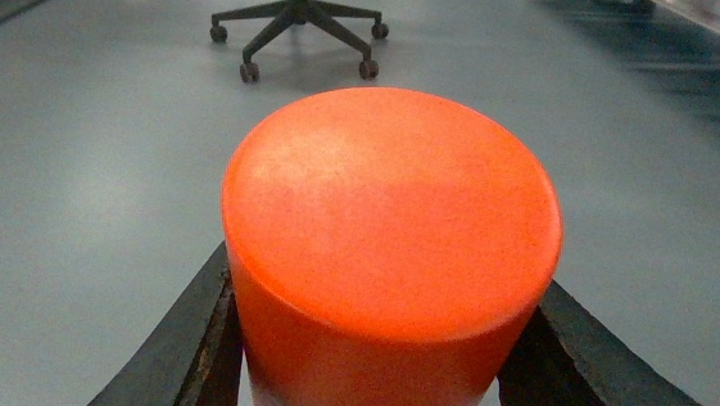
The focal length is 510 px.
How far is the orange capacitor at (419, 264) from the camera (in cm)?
6.2
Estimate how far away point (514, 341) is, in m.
0.066
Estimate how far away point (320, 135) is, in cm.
7.1
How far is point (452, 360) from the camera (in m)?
0.060
